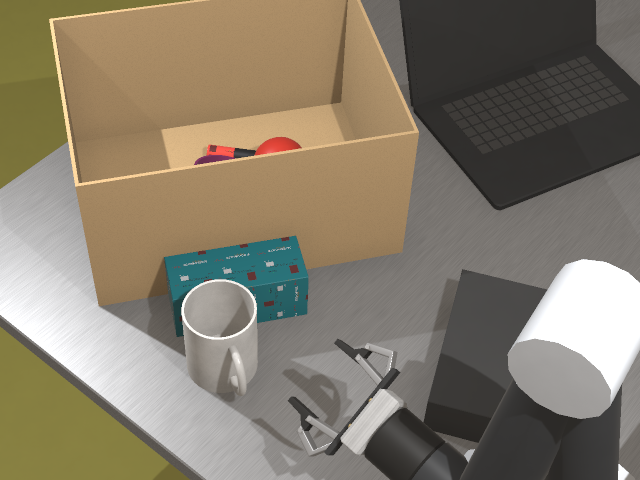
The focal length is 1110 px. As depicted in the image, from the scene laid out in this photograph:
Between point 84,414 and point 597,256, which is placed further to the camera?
point 84,414

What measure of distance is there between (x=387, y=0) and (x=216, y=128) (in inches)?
16.07

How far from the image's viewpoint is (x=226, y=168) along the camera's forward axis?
1265 millimetres

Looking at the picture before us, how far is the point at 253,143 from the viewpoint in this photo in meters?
1.586

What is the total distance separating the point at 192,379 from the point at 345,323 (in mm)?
205

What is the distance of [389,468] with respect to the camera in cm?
111.3

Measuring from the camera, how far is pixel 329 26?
1.533 meters

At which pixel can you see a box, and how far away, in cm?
(248, 268), 134.3 cm

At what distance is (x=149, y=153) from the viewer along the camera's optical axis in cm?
156.6

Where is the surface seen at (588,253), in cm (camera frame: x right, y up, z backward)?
(35.8, -1.8, -147.7)

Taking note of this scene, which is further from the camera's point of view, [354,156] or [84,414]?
[84,414]

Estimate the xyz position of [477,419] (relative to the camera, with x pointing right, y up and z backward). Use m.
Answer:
(0.177, -0.202, -1.248)

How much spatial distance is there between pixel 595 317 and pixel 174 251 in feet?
2.046

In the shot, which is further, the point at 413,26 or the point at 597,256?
the point at 413,26

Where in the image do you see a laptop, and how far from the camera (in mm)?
(519,92), 1662 mm

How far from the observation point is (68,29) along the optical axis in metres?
1.427

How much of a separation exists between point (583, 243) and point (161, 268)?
56.4cm

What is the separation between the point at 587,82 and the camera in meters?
1.681

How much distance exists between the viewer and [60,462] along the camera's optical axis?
2137 millimetres
